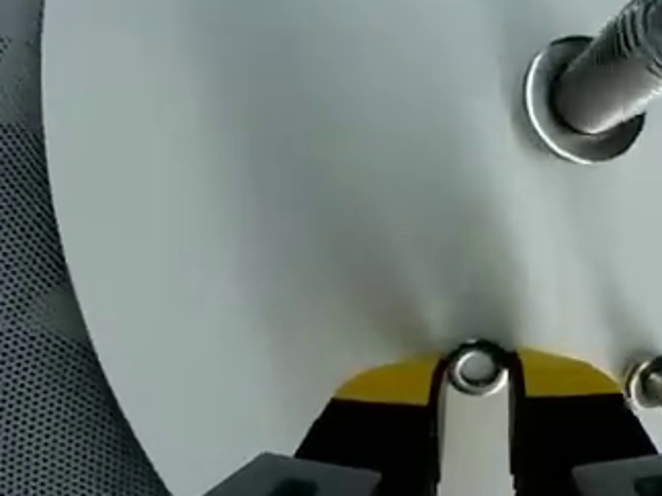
What distance separates the washer seen at column 478, row 369 from the spot at pixel column 162, row 294 in cm? 11.1 cm
Who's farther from the camera here, the threaded stud seen at column 628, row 68 or the washer seen at column 478, row 369? the washer
Less than 10 cm between the lens and the spot at pixel column 167, row 107? (yes/no) no
